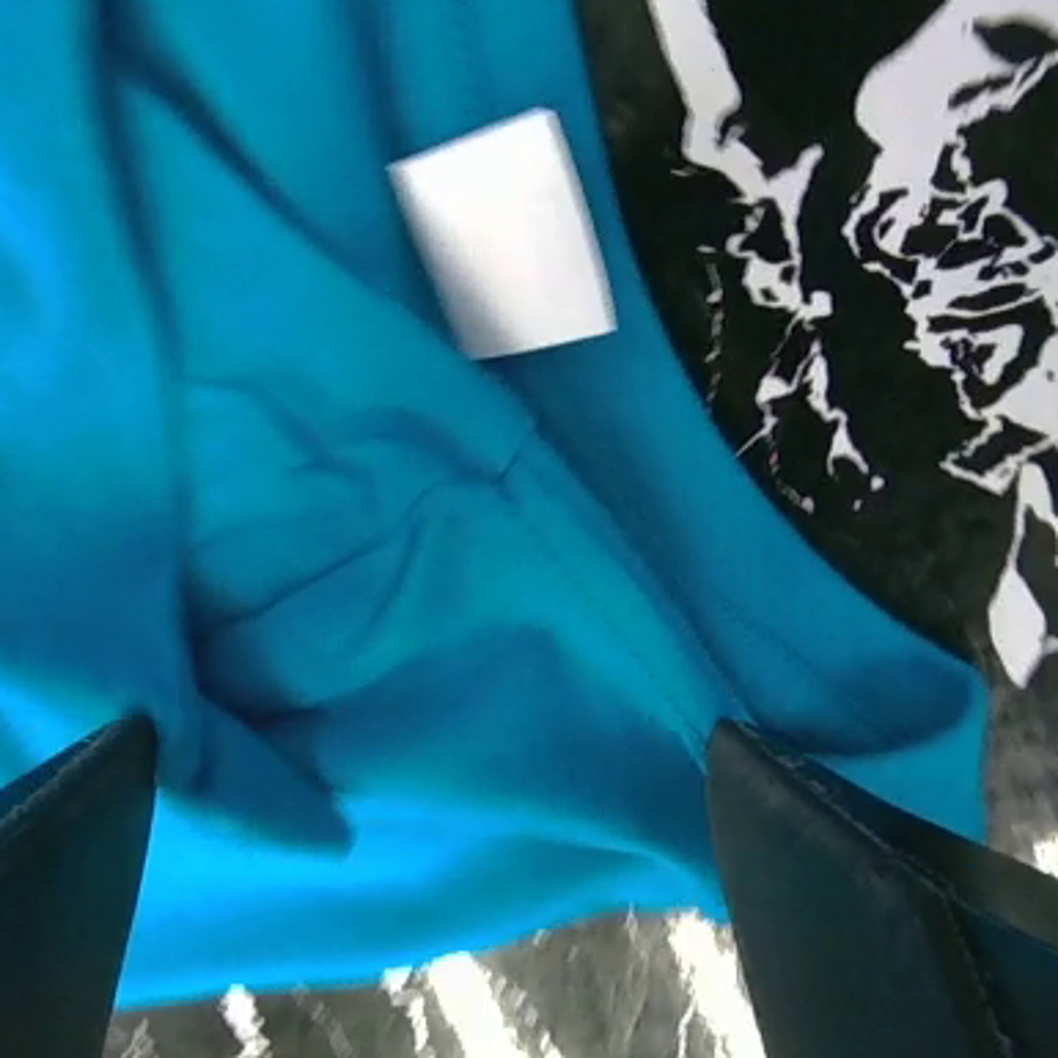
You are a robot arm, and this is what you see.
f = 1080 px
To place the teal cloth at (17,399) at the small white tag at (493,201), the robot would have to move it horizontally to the right in the image.
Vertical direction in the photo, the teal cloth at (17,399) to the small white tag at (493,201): up.
